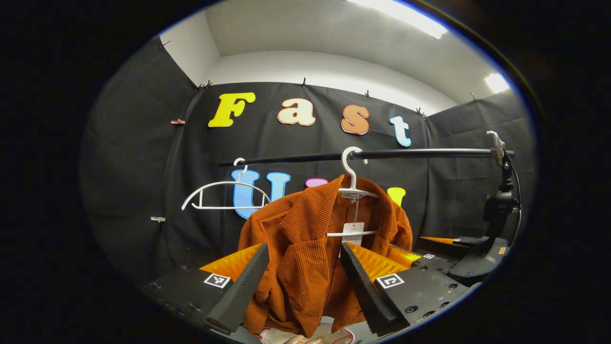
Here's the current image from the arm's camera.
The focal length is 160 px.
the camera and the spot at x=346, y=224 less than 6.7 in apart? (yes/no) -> No
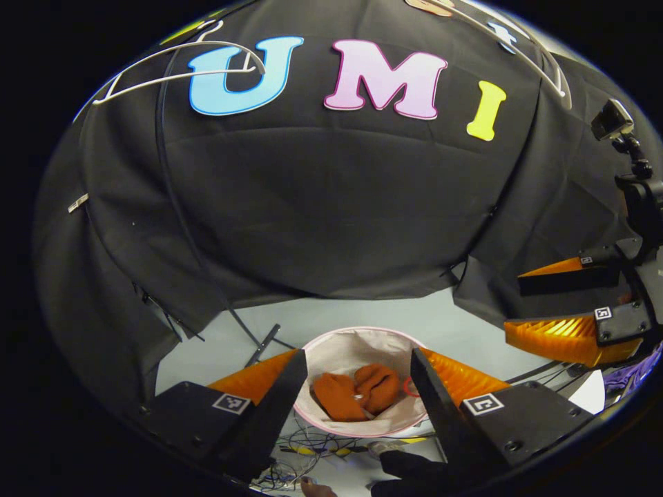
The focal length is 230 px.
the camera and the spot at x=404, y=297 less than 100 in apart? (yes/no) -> Yes
